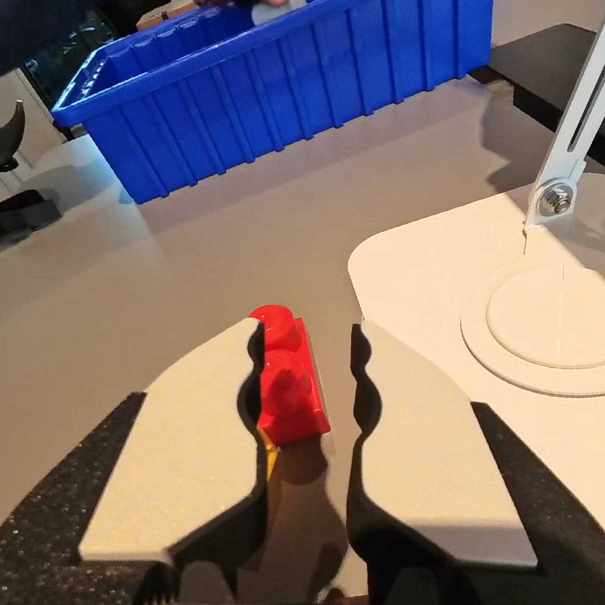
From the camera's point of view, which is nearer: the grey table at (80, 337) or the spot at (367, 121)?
Going with the grey table at (80, 337).
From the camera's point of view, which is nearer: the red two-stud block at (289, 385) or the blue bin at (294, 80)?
Going with the red two-stud block.
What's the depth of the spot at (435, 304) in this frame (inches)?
The camera is 8.8 inches from the spot at (435, 304).
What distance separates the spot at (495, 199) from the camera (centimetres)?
27.6 centimetres.
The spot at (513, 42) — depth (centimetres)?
Around 45.9 centimetres.
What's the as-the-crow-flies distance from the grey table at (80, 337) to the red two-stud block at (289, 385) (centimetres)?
I get 20.7 centimetres.
